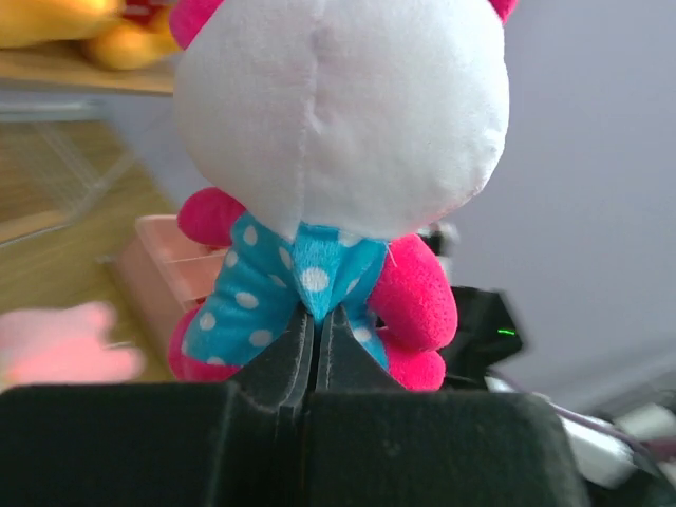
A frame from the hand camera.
Prompt: What is the distance between the camera and the spot at pixel [416, 116], in millimetres? Number only.
Response: 103

Prompt: What distance separates the spot at pixel [626, 378] from the spot at pixel [416, 116], in millimetres? Number only.
Response: 899

Prompt: depth from camera for the spot at pixel [481, 232]
(Unit: millimetres) Number only.
Response: 741

Prompt: is the spot at pixel [255, 133] further away than 83 millimetres from cam
Response: Yes.

Prompt: In this picture, how far from the camera is the spot at pixel [609, 221], in millimetres? Number only.
Response: 701

Prompt: So how far away from us is the spot at pixel [322, 244] in this picture, in millimetres? Number only.
Response: 121

